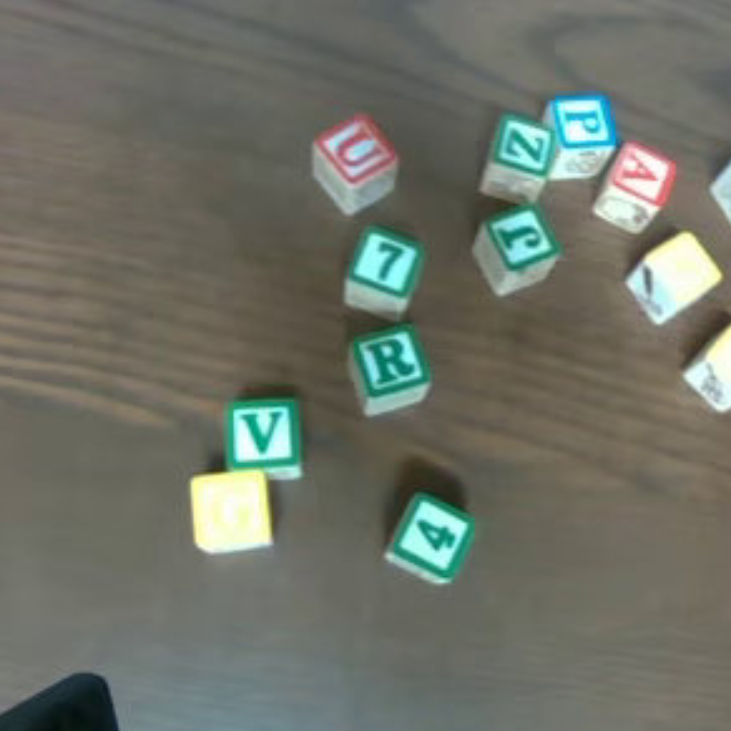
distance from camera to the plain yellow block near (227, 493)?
Approx. 13.5 in.
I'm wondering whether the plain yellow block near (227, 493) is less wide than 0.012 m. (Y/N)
N.
